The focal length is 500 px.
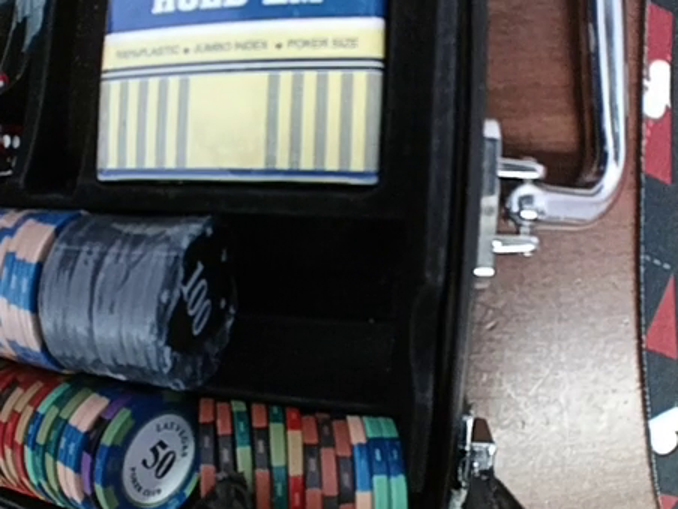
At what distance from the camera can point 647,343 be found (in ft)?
0.386

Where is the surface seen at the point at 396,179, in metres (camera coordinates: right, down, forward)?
(0.012, -0.015, 0.101)

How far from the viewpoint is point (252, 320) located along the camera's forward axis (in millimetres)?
128

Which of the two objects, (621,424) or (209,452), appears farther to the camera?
(621,424)

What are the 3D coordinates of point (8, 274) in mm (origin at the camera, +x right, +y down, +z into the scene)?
(-73, 5, 95)

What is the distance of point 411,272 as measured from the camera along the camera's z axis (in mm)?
97

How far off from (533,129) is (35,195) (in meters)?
0.128

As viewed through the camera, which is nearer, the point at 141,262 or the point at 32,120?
the point at 141,262

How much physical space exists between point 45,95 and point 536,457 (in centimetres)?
17.1

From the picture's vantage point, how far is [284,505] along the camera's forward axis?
95mm

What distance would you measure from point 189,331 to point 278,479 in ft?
0.120

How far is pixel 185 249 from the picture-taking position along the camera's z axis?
9.6 centimetres

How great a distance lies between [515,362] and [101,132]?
0.390 feet

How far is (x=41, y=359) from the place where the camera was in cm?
10.1

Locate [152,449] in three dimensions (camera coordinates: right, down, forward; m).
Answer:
(-0.047, 0.049, 0.115)

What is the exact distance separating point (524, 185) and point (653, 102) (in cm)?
5.1

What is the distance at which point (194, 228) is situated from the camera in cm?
9.9

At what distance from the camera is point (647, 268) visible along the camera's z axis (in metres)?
0.115

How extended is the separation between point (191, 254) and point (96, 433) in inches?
1.95

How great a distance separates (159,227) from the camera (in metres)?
0.101

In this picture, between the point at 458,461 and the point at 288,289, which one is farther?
the point at 288,289
